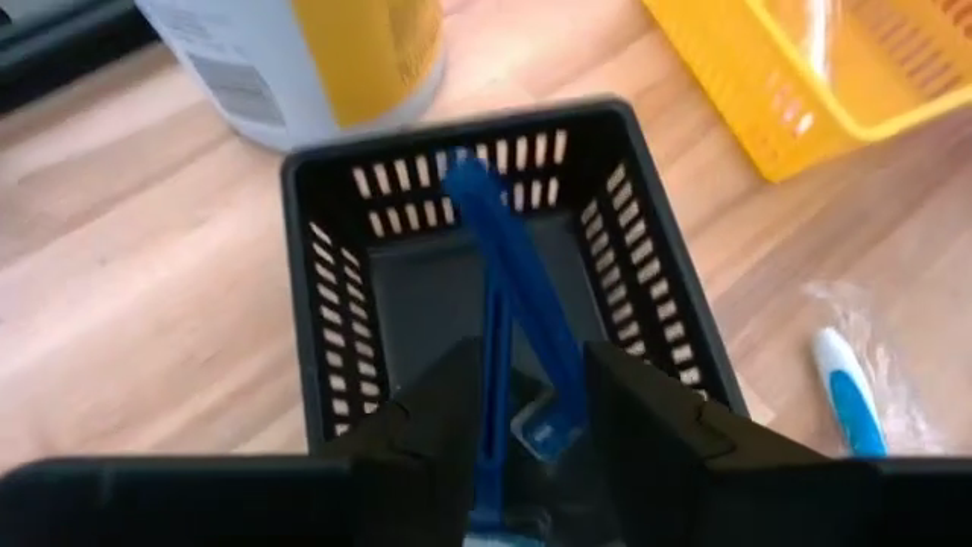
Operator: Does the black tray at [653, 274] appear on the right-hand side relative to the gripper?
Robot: Yes
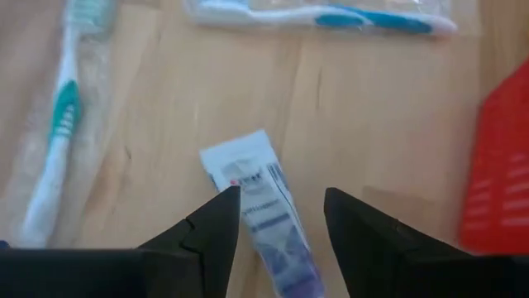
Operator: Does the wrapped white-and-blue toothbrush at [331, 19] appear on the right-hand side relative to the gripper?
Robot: Yes
